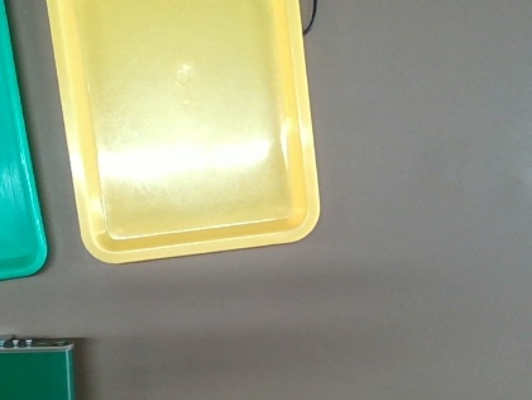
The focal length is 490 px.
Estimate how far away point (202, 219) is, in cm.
56.2
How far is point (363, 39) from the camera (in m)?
0.542
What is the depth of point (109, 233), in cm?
56.0
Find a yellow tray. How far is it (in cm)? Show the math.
Location: (178, 43)
Opposite edges: (63, 109), (306, 83)
Span in the image = sqrt((306 - 63)^2 + (109 - 83)^2) = 244 px
Actual span: about 26.2 cm
Distance = focal length * actual span / span in the image = 490 * 26.2 / 244 = 52.6 cm
